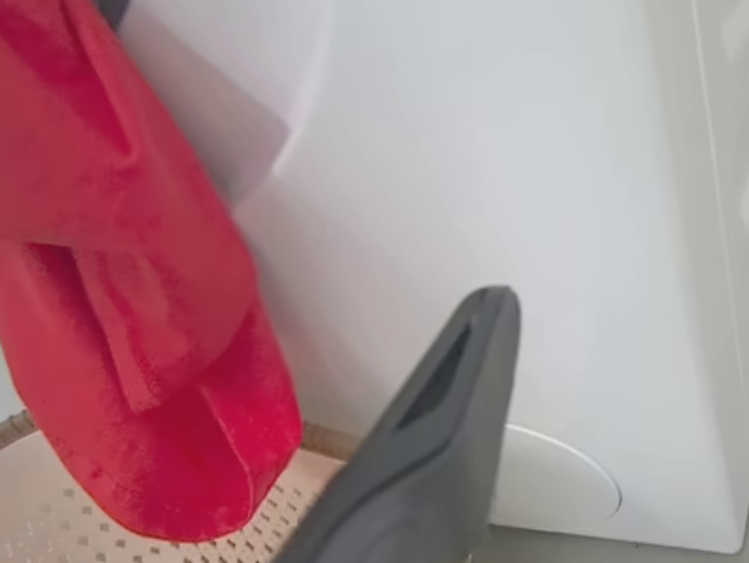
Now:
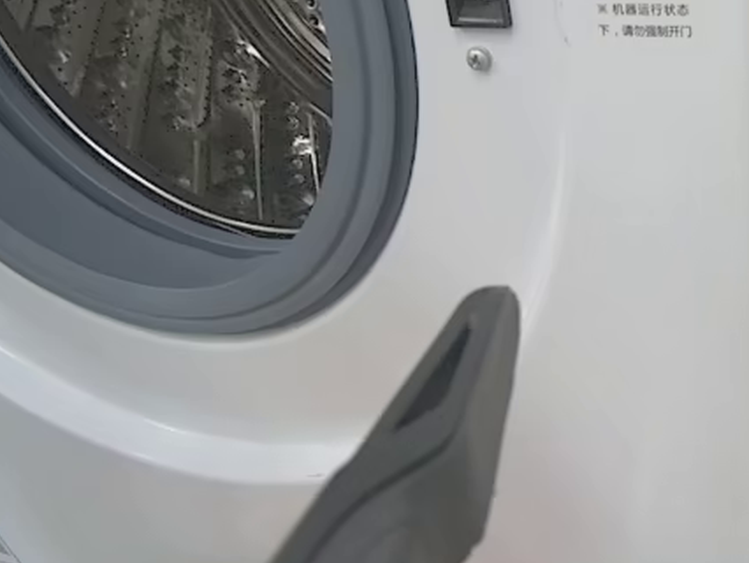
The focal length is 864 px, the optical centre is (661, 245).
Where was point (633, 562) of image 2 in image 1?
[539, 313]
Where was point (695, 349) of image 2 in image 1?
[553, 14]
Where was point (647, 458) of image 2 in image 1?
[526, 179]
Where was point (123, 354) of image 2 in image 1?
out of view
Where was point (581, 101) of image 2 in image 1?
out of view
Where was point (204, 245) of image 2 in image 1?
out of view
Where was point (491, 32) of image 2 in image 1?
out of view
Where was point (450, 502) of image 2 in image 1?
on the gripper
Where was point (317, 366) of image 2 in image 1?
hidden
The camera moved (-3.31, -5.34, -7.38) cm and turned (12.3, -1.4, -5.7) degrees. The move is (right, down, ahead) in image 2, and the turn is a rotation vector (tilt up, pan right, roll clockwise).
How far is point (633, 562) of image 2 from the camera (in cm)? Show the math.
In image 1: (539, 313)
Lens distortion: small
Corrected for the turn = (539, 313) rotated by (-12.3, 1.4, 5.7) degrees = (540, 493)
Disparity in x = 540 - 633 = -93 px
Pixels from centre = 540 - 661 = -121 px
Depth = (focal length * move right - pixels from centre * move ahead) / disparity = (864 * (-3.31) - (-121) * (-7.38)) / (-93) = (-2859.84 - 892.98) / (-93) = -3752.82 / (-93) = 40.4 cm
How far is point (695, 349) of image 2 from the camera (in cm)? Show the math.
In image 1: (553, 14)
Lens distortion: small
Corrected for the turn = (553, 14) rotated by (-12.3, 1.4, 5.7) degrees = (591, 197)
Disparity in y = 197 - 349 = -152 px
Pixels from centre = 197 - 245 = -48 px
Depth = (focal length * move down - pixels from centre * move ahead) / disparity = (864 * (-5.34) - (-48) * (-7.38)) / (-152) = (-4613.76 - 354.24) / (-152) = -4968 / (-152) = 32.7 cm
